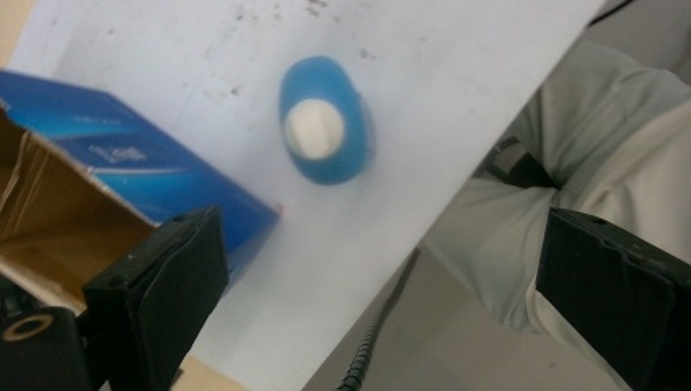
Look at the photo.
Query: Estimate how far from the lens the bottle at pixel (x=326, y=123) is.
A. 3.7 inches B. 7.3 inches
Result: B.
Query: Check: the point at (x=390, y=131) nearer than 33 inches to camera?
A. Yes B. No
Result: A.
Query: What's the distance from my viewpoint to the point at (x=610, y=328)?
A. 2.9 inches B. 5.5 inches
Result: A.
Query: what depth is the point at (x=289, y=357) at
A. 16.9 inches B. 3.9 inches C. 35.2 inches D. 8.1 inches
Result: A.
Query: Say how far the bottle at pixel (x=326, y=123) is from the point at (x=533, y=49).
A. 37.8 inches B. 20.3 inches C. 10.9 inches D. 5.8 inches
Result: C.
